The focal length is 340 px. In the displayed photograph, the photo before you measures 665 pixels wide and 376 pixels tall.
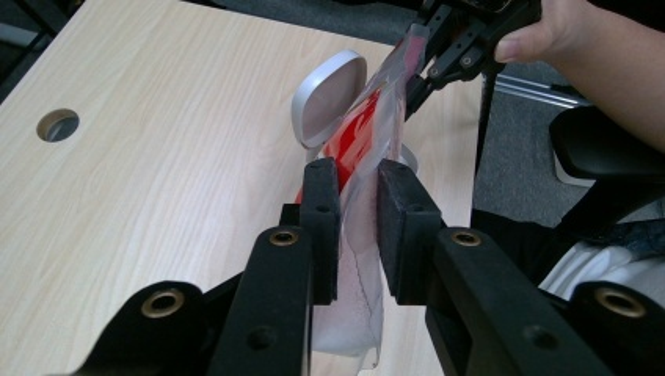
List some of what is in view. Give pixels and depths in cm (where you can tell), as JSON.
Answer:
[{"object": "bag", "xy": [369, 149]}, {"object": "lid", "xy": [330, 97], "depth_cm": 26.3}]

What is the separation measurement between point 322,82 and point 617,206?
16.24 inches

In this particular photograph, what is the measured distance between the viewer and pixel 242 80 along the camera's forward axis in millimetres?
459

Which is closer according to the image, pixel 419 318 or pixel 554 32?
pixel 554 32

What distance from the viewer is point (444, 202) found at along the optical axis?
1.302 ft

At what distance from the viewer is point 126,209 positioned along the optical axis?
378 millimetres

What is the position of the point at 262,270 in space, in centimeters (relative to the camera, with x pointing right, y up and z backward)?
(-1.3, -1.6, -6.5)

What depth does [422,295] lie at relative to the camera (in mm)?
89

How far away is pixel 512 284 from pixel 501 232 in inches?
17.89

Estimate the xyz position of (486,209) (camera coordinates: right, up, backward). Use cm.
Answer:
(48.2, -6.7, -104.5)

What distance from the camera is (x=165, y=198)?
0.385 metres

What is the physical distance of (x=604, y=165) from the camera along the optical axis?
14.10 inches

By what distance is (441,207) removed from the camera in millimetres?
394

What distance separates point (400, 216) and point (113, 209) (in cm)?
39.3

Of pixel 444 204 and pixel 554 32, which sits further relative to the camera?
pixel 444 204

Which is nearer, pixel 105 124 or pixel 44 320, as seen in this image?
pixel 44 320

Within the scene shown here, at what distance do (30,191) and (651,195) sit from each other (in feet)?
2.356

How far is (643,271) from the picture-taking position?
0.362 meters
